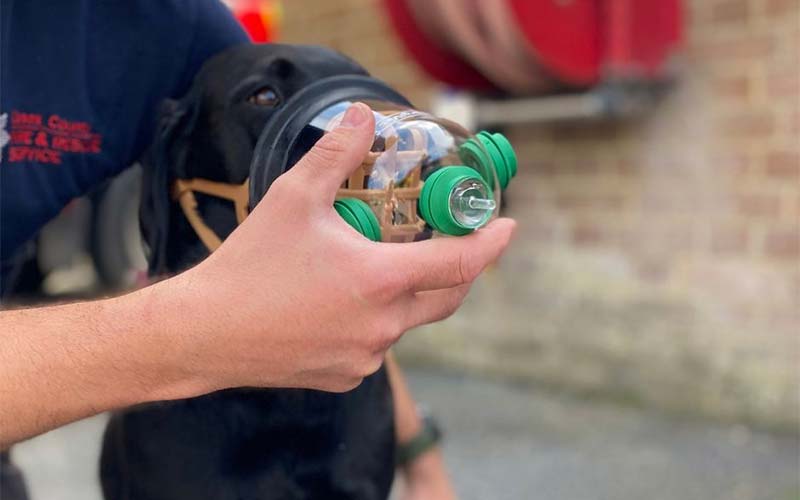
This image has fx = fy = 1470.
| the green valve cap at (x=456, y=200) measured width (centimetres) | 4.1 |
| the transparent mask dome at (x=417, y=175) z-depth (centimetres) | 81.3 |
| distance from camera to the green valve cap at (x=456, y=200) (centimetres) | 77.5 |
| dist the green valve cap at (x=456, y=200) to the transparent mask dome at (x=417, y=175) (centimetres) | 4.6 |
